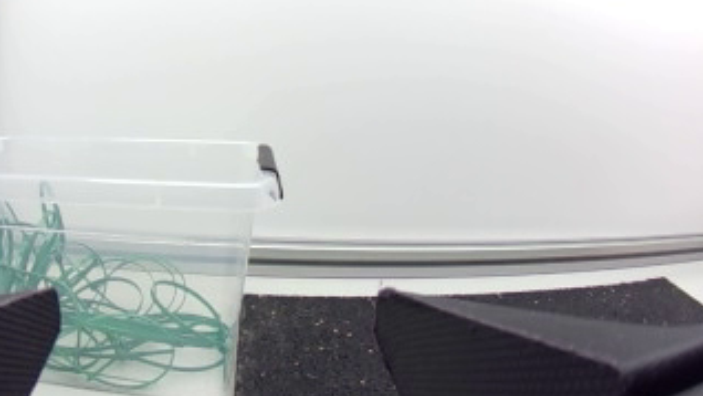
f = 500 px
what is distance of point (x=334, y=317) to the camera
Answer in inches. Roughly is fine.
roughly 19 in
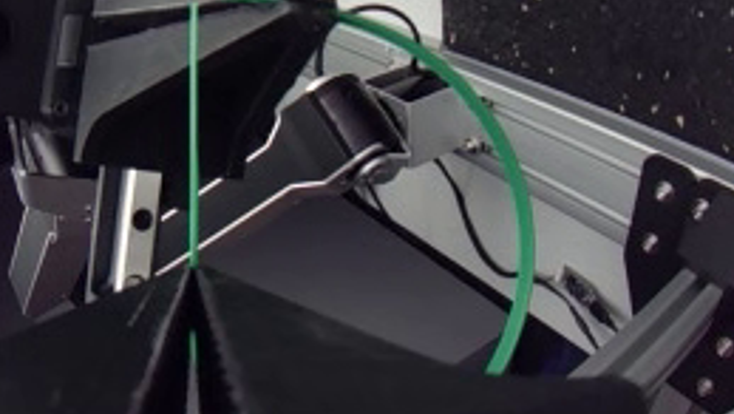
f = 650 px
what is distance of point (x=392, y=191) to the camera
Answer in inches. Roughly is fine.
roughly 29 in
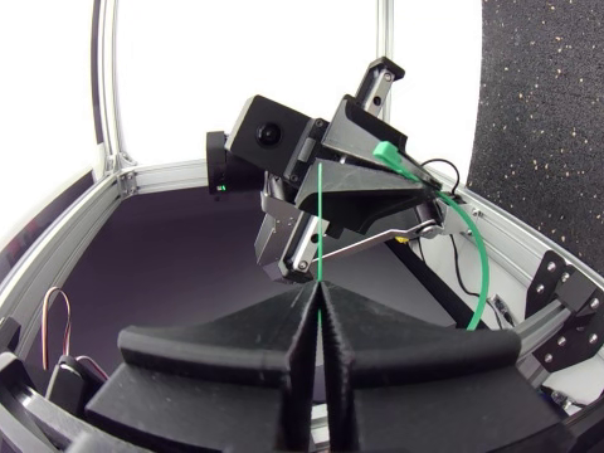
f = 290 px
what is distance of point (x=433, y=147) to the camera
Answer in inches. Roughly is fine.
roughly 23 in
